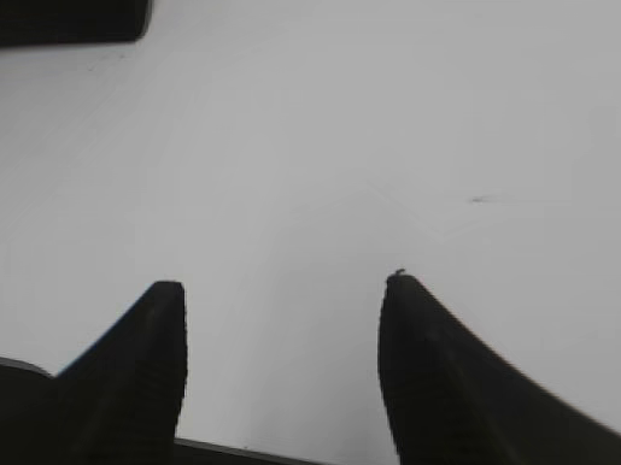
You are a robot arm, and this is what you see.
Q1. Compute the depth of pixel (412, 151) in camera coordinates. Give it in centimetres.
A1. The camera is 41 centimetres from pixel (412, 151).

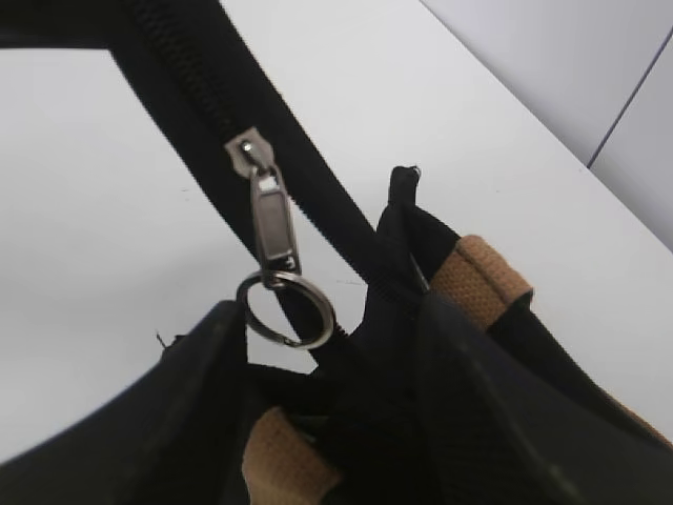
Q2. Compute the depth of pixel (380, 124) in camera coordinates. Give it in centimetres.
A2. The camera is 47 centimetres from pixel (380, 124).

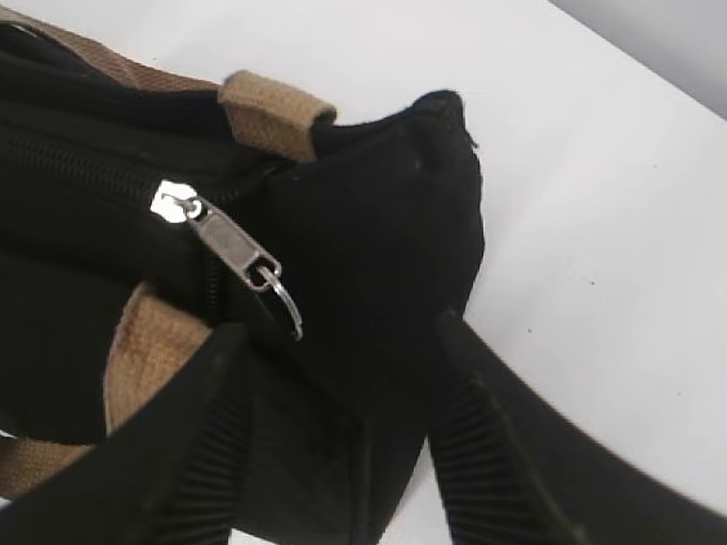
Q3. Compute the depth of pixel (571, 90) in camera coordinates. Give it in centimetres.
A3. The camera is 34 centimetres from pixel (571, 90).

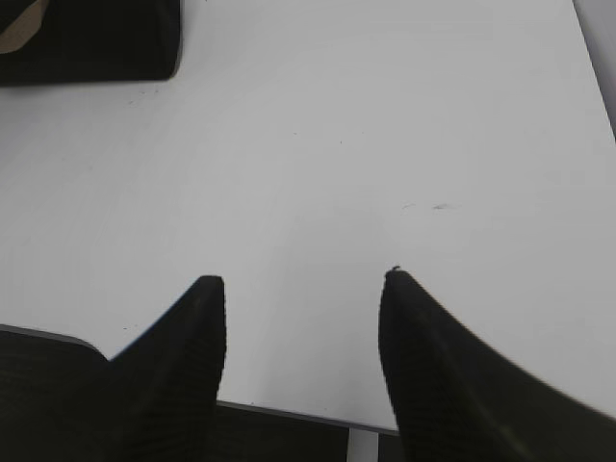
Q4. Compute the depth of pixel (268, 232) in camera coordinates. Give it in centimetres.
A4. The camera is 37 centimetres from pixel (268, 232).

